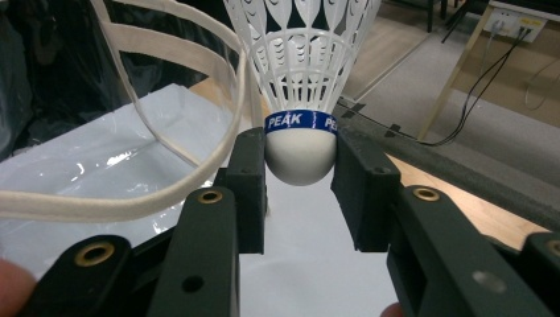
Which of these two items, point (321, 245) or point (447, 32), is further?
point (447, 32)

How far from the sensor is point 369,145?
9.3 cm

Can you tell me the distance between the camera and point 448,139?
156.1 cm

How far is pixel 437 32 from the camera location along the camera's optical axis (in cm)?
282.2

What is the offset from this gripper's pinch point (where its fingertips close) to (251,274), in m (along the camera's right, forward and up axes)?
(-0.037, 0.177, -0.110)

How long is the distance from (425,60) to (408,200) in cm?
268.5

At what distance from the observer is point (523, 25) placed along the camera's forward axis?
1.057m

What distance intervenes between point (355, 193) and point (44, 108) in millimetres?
369

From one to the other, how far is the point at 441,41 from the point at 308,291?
304.0 cm

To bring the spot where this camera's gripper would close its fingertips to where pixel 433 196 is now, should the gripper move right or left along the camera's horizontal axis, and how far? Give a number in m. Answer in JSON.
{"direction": "right", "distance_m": 0.030}

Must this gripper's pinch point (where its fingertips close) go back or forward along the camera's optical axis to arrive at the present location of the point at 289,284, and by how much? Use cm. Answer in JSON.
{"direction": "forward", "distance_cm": 17.2}

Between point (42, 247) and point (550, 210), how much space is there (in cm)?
179.9

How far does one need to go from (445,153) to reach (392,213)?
1707mm

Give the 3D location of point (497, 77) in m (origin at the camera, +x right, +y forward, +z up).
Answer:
(0.895, 1.171, 0.333)

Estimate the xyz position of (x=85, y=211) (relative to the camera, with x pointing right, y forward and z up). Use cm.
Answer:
(-6.5, 9.6, -1.8)

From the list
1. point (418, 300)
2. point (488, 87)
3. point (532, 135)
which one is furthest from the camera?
point (532, 135)

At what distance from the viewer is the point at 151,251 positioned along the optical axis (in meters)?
0.068

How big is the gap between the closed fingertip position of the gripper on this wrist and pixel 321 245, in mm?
227

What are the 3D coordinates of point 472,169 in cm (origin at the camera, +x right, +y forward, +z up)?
(98.9, 146.5, -5.9)

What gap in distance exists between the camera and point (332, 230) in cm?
33.2

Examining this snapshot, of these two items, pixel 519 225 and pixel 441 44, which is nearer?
pixel 519 225

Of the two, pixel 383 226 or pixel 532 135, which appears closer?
pixel 383 226

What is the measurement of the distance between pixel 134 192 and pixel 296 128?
31.4 cm

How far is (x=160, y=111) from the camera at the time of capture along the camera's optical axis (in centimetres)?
46.9

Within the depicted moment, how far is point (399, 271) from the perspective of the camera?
0.234ft

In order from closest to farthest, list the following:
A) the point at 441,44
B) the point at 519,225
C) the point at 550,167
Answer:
1. the point at 519,225
2. the point at 550,167
3. the point at 441,44

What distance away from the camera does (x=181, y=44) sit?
0.271 m
